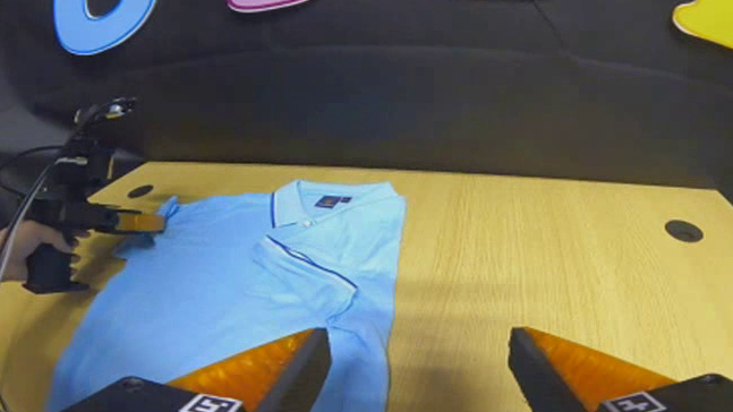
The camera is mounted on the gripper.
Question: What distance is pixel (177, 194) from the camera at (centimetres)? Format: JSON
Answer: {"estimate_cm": 59.4}

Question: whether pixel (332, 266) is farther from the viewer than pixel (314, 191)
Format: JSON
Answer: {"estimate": false}

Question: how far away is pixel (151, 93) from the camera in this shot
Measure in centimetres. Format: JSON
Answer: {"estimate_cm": 55.3}

